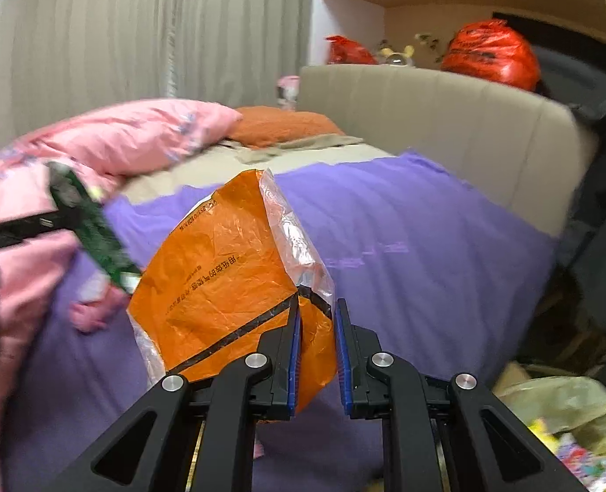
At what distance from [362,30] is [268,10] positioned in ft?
2.838

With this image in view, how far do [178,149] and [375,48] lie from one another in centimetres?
142.2

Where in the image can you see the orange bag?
(227, 292)

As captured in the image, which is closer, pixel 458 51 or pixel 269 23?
pixel 458 51

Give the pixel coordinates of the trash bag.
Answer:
(580, 428)

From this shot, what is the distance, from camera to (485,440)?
3.8cm

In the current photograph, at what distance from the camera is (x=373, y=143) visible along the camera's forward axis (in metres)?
0.986

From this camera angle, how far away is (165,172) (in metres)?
0.705

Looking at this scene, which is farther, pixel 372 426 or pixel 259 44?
pixel 259 44

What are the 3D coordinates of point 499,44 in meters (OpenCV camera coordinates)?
(0.609, -0.635, 0.496)

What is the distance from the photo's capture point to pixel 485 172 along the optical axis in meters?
0.617

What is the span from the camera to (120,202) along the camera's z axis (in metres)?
0.479

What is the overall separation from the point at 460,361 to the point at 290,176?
55.3 cm

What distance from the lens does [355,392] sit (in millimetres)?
64

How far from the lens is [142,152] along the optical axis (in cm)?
61.9

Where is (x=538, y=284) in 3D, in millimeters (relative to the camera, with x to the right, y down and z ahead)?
(412, 71, 340)

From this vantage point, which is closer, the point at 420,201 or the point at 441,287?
the point at 441,287

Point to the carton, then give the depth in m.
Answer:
(92,226), 0.191 m

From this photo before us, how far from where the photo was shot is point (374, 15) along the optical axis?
1273mm

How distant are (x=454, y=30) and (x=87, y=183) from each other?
1.712 m
